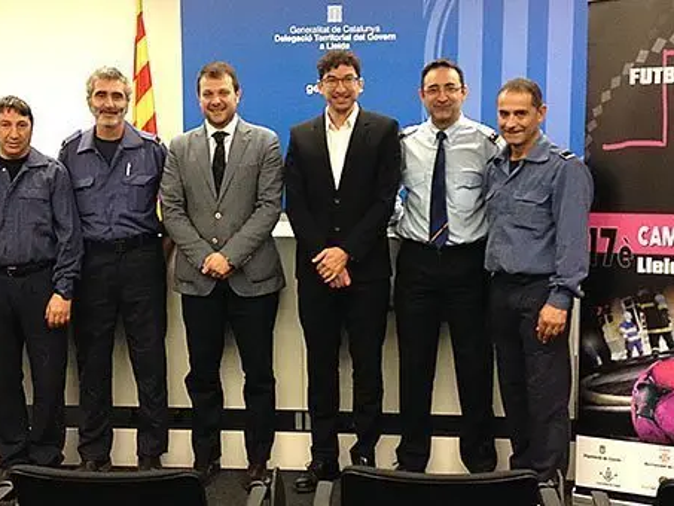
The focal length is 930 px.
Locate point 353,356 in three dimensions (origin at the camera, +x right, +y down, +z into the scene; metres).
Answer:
(0.07, 0.42, 3.78)

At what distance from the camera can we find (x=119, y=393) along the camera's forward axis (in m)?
4.09

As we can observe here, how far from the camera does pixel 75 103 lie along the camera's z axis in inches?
228

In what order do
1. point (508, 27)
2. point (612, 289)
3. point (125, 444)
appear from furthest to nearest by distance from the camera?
point (508, 27)
point (125, 444)
point (612, 289)

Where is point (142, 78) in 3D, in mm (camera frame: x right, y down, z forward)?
(-1195, -1071, 5683)

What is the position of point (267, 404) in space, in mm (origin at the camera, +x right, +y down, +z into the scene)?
(-289, 623, 3842)

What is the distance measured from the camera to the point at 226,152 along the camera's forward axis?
12.3ft

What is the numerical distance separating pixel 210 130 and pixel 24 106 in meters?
0.76

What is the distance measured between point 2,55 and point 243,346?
3.02m

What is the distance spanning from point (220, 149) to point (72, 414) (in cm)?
141

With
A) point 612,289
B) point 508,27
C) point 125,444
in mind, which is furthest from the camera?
point 508,27

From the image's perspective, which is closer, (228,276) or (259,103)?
(228,276)

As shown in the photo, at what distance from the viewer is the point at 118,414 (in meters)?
4.16

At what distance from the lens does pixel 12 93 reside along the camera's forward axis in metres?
5.79

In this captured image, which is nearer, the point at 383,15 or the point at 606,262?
the point at 606,262

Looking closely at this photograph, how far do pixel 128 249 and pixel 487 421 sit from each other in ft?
5.32

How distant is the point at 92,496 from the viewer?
211 cm

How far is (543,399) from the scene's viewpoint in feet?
11.4

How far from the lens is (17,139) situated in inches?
145

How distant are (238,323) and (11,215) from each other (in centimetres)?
101

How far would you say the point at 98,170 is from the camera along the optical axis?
3803 mm

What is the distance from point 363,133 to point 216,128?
0.60 m

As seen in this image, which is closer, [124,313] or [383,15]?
[124,313]
